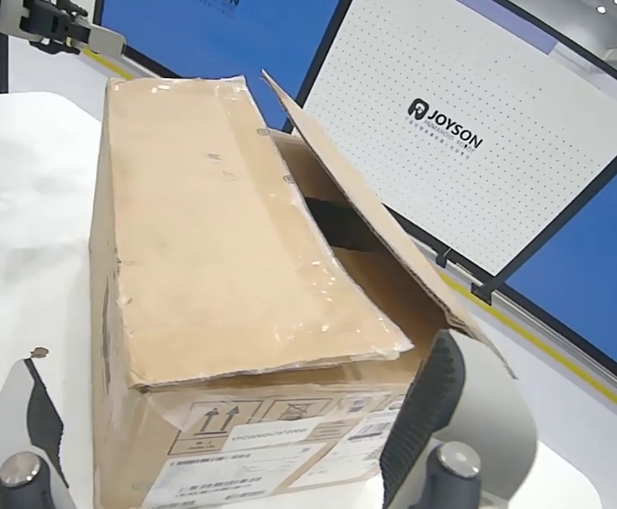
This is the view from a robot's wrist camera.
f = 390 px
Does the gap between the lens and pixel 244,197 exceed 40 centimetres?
no
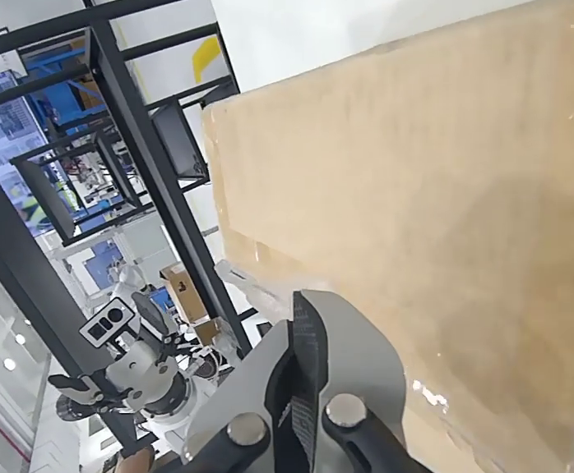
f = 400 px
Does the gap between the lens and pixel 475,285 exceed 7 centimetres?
yes
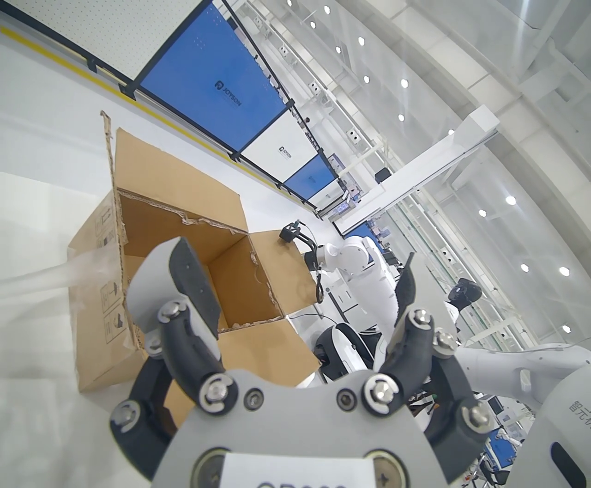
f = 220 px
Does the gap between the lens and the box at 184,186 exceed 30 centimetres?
yes
